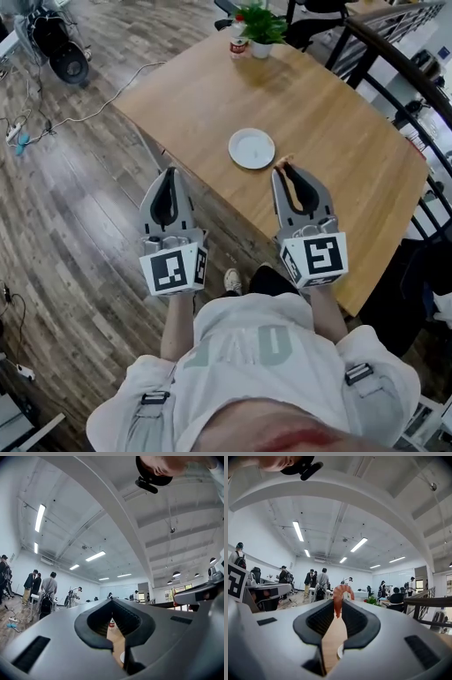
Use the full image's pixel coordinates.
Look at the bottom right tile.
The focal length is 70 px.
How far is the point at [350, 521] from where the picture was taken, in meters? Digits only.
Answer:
2.471
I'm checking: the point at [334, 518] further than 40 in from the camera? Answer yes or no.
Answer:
yes
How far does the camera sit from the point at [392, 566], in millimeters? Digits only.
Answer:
4819
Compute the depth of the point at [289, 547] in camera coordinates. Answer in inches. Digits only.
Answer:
159.0
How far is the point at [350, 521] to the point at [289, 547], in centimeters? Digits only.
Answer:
451.4
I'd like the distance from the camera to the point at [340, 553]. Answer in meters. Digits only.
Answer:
5.480
